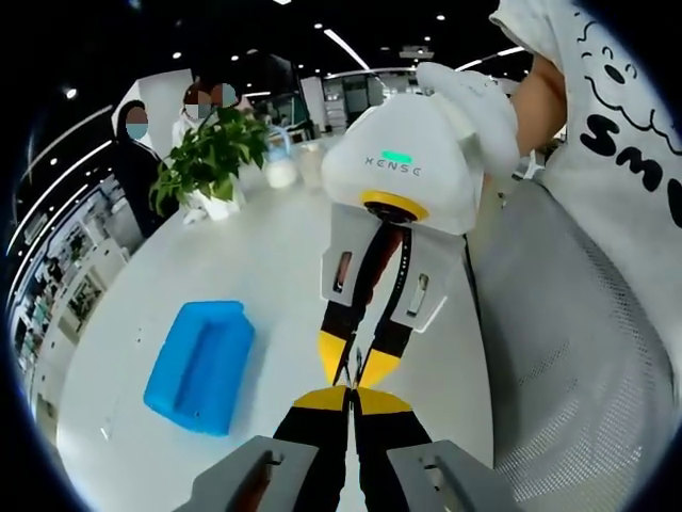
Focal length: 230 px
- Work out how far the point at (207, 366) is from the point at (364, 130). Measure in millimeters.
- It comes to 322 mm.
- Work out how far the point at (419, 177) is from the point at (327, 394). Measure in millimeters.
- It comes to 102 mm.
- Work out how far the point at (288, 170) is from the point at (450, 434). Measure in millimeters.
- It comes to 755 mm.
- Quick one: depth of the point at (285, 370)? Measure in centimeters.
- Roughly 24.1 cm.
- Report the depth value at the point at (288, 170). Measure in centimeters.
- Roughly 65.3 cm from the viewpoint.
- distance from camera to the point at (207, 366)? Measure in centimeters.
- Its depth is about 24.5 cm.
